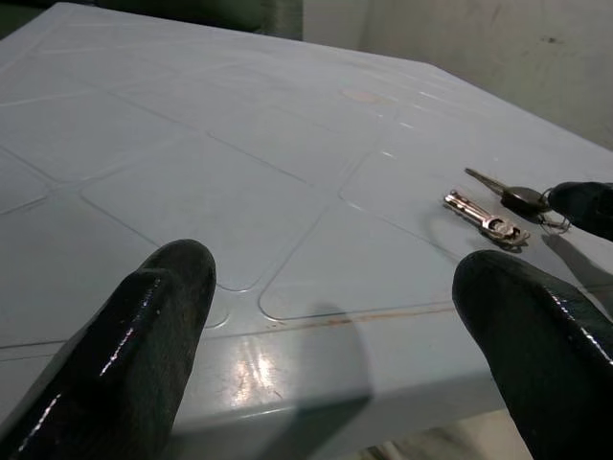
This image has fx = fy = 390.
<question>Could you figure out which of the spot at x=233, y=228 and the spot at x=293, y=161 is farther away?
(1) the spot at x=293, y=161
(2) the spot at x=233, y=228</question>
<answer>1</answer>
<question>From the camera, how far is the spot at x=516, y=75?
(1) 101 cm
(2) 175 cm</question>
<answer>1</answer>
<question>Quick sanity check: the spot at x=400, y=311 more than 8 cm out from the camera?
(1) No
(2) Yes</question>
<answer>2</answer>
<question>From where this photo was taken, how far away is the spot at x=437, y=287?
(1) 32 cm
(2) 18 cm</question>
<answer>2</answer>
<question>depth from camera for the spot at x=312, y=221
(1) 21 cm
(2) 12 cm</question>
<answer>1</answer>
